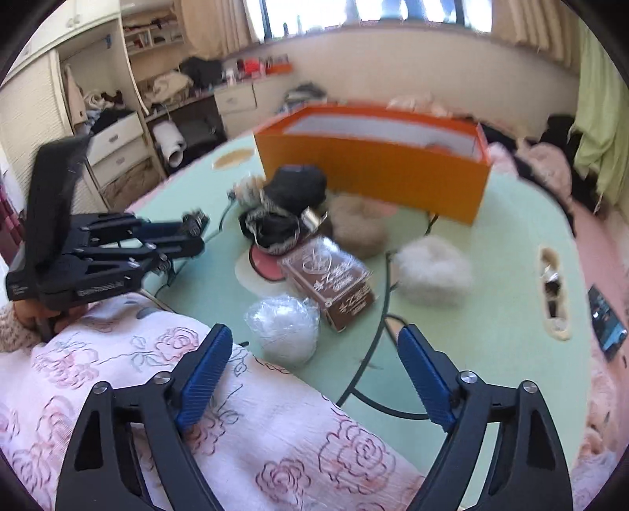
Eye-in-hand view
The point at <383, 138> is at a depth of 269 mm.
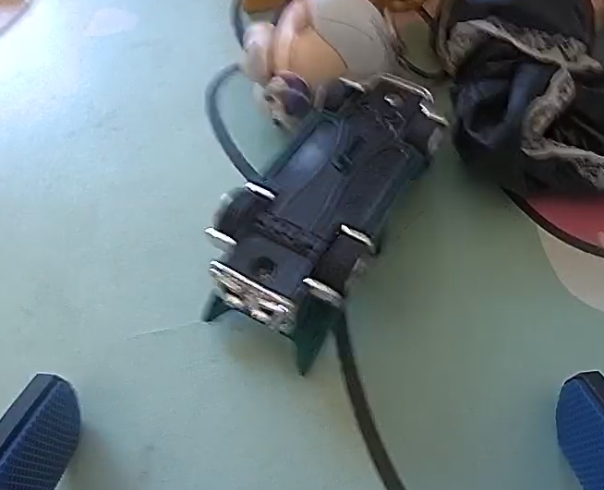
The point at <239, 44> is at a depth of 173 mm.
